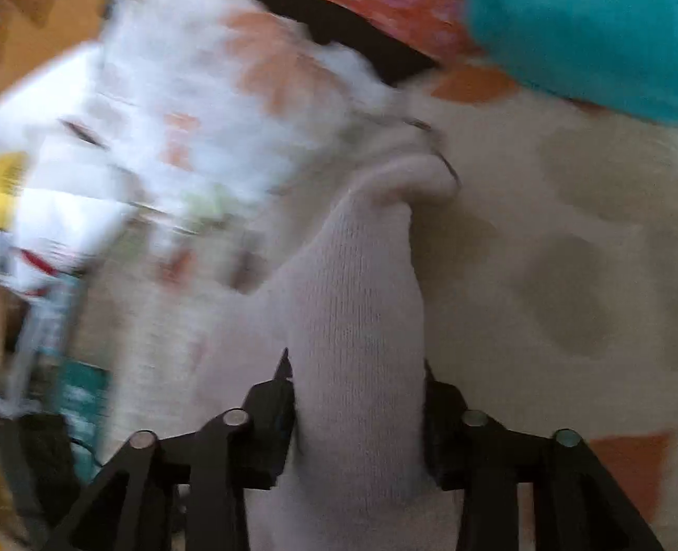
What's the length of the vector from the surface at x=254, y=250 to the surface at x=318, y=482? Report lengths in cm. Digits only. 28.8
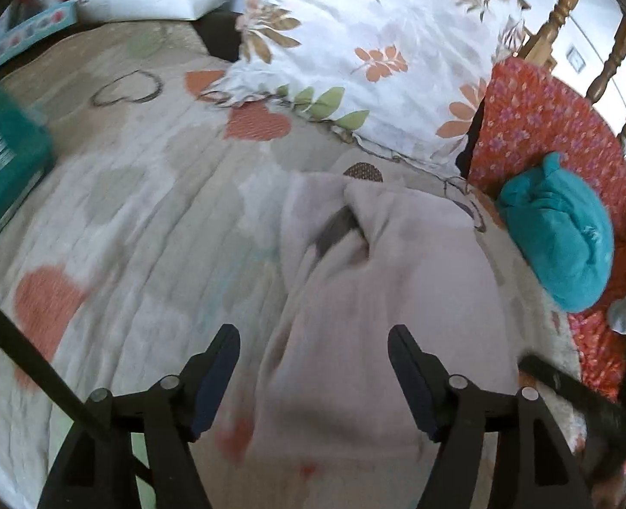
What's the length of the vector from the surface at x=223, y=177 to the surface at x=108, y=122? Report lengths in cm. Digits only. 17.2
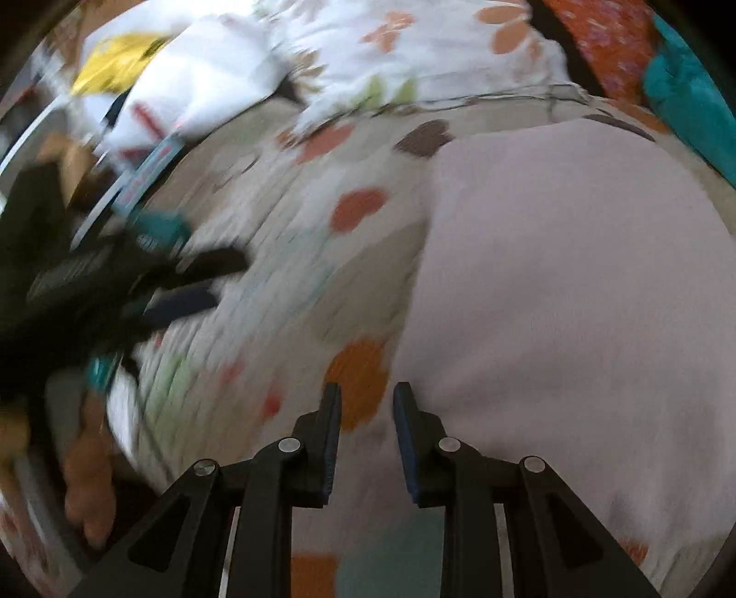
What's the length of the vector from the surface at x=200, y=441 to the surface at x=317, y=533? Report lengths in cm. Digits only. 12.3
